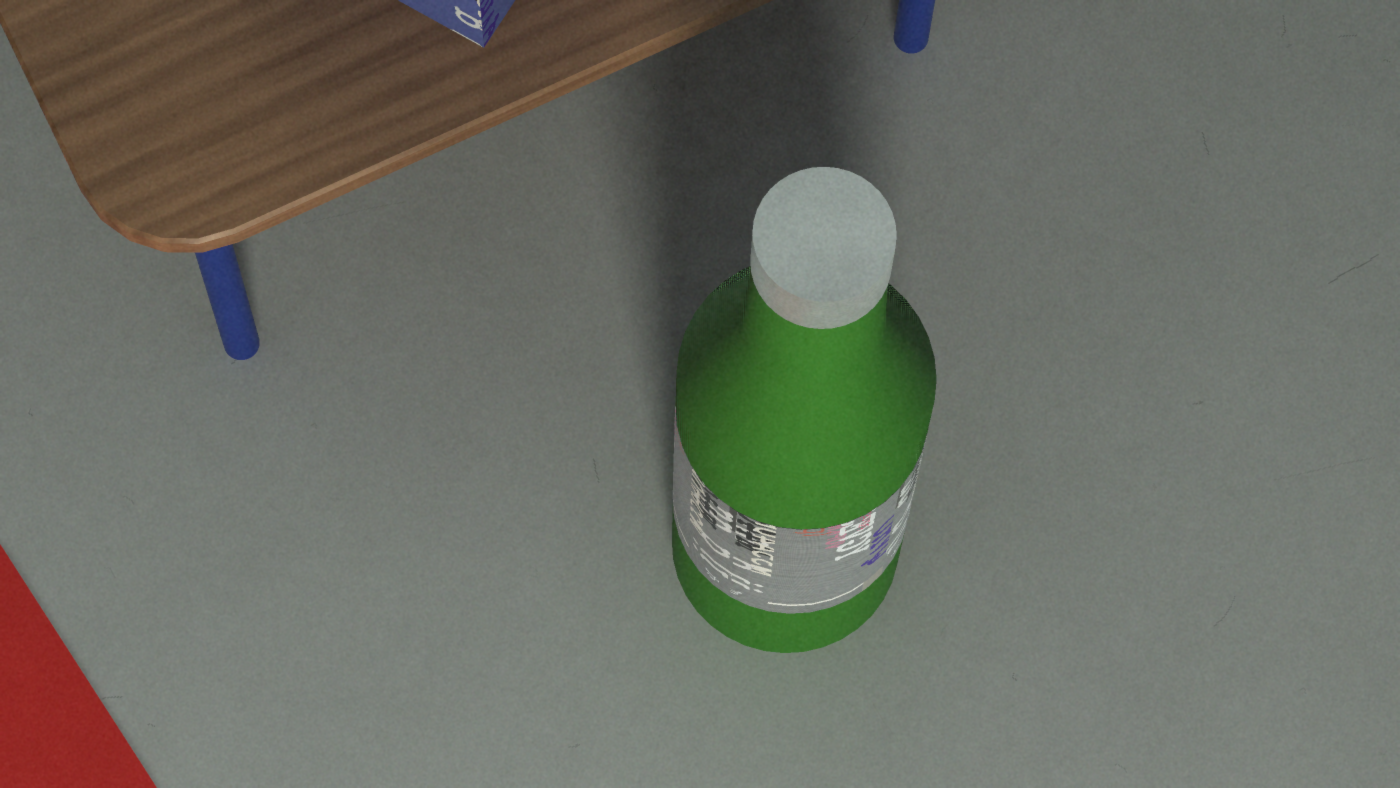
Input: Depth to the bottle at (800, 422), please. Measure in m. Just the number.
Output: 0.872
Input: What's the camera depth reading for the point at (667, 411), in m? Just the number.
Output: 1.046
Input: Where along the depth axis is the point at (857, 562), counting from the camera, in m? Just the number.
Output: 0.958
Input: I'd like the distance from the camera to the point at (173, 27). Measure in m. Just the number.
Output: 0.943
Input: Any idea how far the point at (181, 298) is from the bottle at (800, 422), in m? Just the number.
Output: 0.246
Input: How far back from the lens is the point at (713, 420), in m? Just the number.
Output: 0.889
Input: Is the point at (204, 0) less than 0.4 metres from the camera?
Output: No.
